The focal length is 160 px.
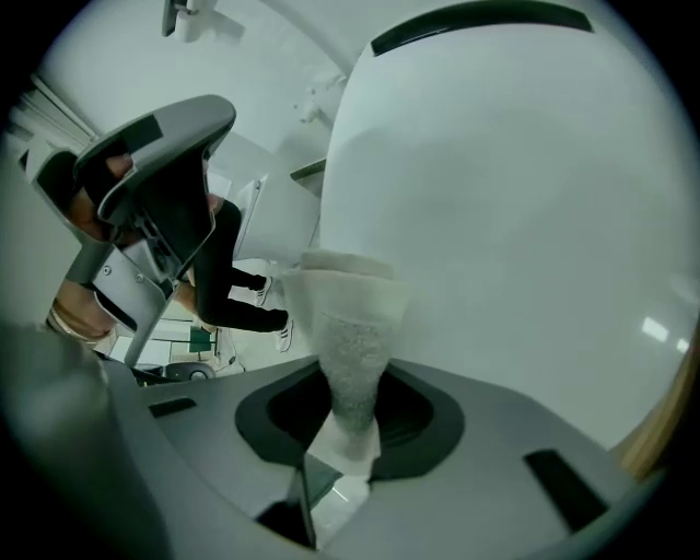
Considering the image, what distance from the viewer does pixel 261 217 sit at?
704 mm

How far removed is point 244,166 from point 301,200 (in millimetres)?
334

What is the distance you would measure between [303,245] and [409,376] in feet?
3.166

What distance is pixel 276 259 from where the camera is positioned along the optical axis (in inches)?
35.22

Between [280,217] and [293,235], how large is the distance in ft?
0.427

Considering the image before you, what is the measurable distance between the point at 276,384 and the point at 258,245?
83.8cm

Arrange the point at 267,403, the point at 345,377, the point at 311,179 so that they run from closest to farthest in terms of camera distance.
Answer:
the point at 267,403 → the point at 345,377 → the point at 311,179

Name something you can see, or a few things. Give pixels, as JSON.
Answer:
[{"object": "crumpled white cloth", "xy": [348, 323]}, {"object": "glossy white oval toilet lid", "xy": [514, 218]}]

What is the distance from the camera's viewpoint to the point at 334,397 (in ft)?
0.281

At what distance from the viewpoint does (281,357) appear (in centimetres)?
100.0

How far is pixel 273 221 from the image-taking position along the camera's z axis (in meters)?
0.757

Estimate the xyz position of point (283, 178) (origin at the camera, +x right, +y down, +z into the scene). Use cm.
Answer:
(-34.1, -49.0, 71.8)

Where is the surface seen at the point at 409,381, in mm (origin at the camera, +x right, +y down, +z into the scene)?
(27, 48, 67)

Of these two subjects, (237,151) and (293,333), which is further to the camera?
(293,333)

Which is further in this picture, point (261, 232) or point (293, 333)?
point (293, 333)

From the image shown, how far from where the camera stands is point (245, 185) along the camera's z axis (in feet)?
2.576

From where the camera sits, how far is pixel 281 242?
83.3cm

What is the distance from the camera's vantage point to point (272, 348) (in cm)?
105.6
